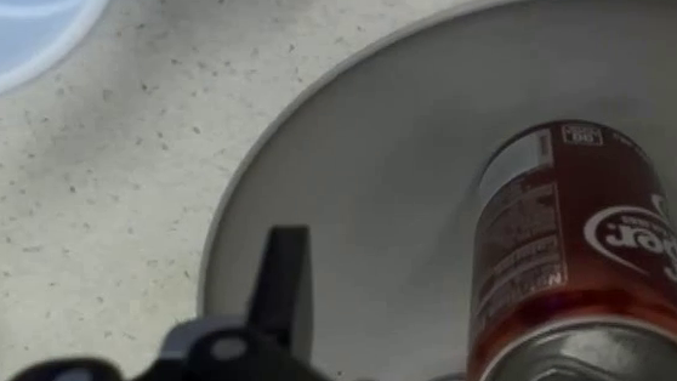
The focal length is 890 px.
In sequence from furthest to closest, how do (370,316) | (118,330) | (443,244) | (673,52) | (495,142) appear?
(118,330)
(370,316)
(443,244)
(495,142)
(673,52)

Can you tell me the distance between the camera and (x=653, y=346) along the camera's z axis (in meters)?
0.18

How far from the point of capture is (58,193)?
0.32 m

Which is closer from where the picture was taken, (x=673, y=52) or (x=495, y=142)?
(x=673, y=52)

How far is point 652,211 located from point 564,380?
6.0 cm

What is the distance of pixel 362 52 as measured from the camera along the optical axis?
0.25 meters

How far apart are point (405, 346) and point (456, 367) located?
2.0cm

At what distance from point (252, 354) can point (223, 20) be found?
180mm

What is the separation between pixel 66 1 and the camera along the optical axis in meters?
0.18

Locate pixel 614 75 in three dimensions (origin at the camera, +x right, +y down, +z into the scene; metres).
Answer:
(0.082, -0.034, 0.257)

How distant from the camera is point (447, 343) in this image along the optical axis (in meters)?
0.32

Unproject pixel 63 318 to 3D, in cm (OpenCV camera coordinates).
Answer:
(-10.4, 4.9, 34.6)

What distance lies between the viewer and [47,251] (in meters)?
0.33

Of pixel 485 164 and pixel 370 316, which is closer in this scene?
pixel 485 164

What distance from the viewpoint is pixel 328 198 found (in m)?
0.29

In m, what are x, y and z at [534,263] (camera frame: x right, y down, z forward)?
(0.045, 0.017, 0.202)

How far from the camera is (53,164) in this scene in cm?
31.1

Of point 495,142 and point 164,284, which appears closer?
point 495,142

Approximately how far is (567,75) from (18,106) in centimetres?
18.0

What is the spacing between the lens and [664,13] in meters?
0.24

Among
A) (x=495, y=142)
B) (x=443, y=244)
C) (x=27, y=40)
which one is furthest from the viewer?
(x=443, y=244)

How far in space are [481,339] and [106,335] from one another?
191 millimetres

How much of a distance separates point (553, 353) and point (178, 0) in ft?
0.52
